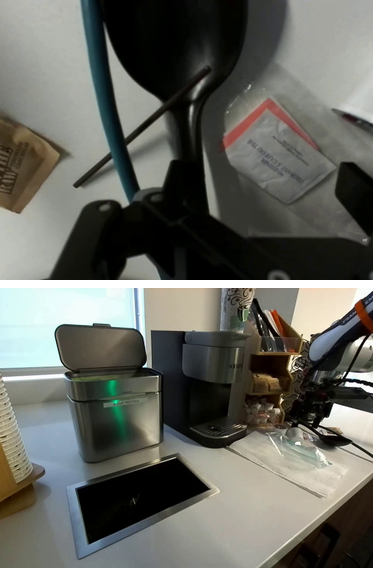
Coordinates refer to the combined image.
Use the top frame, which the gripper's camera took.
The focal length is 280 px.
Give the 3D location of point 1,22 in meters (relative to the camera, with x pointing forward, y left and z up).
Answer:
(0.152, 0.093, 0.060)

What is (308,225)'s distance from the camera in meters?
0.204

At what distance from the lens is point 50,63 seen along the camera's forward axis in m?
0.160

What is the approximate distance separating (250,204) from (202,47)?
11.3 cm

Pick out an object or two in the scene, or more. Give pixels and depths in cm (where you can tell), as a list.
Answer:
- thin dark stick (142, 126): 17.1 cm
- teal cable (103, 77)

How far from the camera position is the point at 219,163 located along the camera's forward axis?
7.25 inches

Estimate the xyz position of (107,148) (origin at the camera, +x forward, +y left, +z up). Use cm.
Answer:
(18.1, 4.9, -0.5)

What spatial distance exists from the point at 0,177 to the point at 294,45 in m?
0.192

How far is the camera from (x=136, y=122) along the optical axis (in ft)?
0.567

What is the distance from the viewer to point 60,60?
15.9 centimetres

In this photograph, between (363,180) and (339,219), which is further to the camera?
(339,219)

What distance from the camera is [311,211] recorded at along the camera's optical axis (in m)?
0.199

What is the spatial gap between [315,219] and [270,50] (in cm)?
12.7

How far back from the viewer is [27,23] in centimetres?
15.2

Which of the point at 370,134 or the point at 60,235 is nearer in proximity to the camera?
the point at 370,134

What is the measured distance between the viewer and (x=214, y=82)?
0.146 meters

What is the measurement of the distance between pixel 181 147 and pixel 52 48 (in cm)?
8.6

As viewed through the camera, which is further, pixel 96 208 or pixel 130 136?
pixel 130 136
